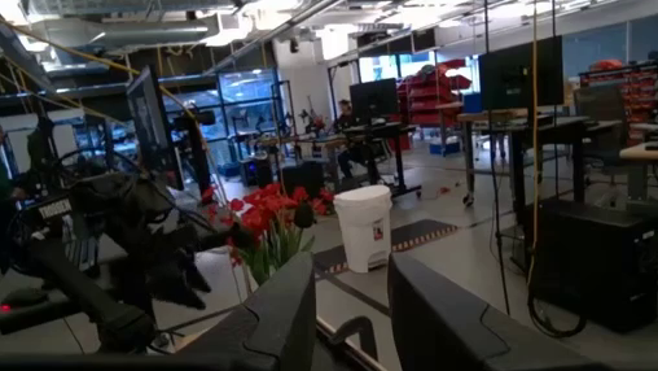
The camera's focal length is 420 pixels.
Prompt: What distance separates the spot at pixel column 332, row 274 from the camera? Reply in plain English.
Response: About 11.2 feet from the camera.

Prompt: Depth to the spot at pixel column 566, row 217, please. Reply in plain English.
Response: Estimated at 7.4 feet.

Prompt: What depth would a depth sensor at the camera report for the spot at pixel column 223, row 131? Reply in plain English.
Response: 19.0 feet or so.

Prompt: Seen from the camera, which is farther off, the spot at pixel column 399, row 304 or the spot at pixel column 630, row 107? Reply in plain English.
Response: The more distant is the spot at pixel column 630, row 107.

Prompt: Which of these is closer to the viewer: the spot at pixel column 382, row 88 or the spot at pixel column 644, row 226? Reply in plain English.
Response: The spot at pixel column 644, row 226 sits closer.

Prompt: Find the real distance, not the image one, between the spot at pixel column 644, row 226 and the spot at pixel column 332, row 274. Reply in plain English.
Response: ~6.8 feet

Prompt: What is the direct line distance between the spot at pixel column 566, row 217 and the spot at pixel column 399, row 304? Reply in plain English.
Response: ~8.2 feet

